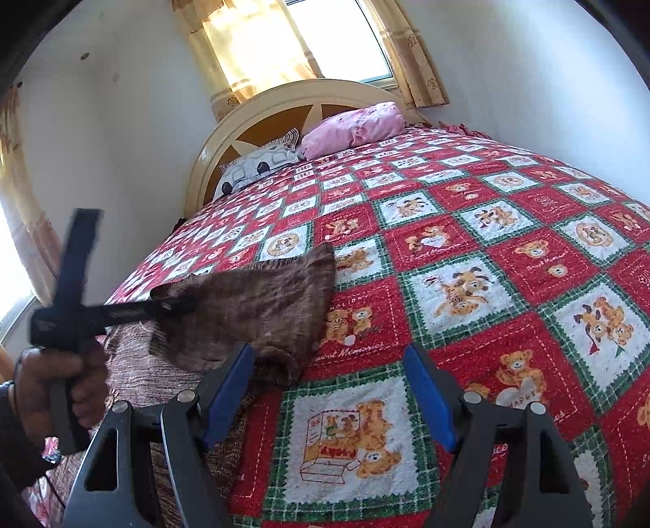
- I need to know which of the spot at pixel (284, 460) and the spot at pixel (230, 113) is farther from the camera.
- The spot at pixel (230, 113)
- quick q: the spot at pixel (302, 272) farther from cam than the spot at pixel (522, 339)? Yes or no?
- Yes
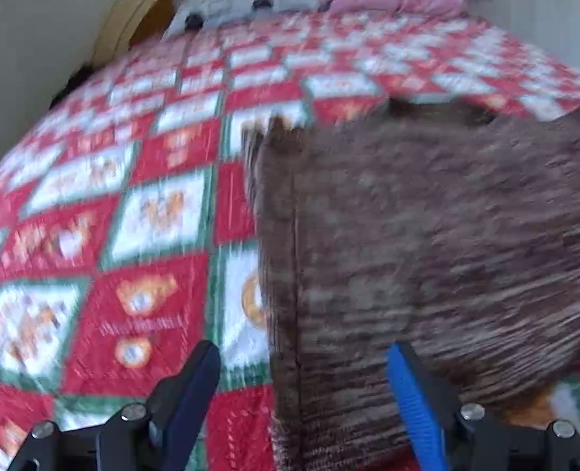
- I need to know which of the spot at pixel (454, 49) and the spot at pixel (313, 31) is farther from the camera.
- The spot at pixel (313, 31)
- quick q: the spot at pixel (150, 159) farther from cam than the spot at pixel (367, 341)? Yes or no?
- Yes
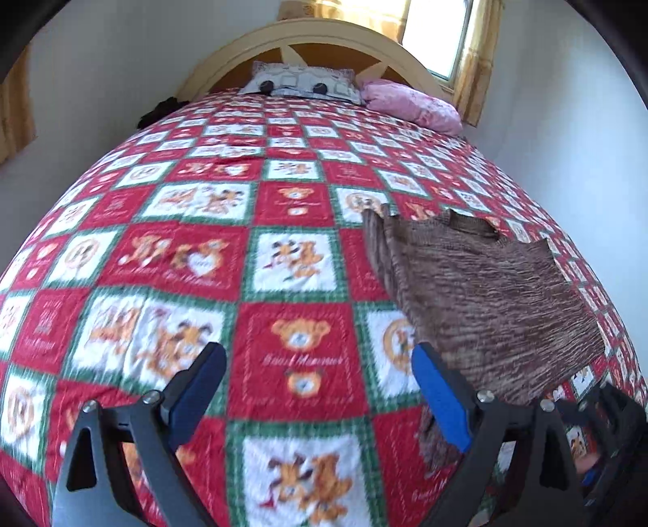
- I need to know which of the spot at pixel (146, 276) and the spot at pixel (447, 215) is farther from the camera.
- The spot at pixel (447, 215)
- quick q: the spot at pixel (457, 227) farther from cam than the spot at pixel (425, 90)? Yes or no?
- No
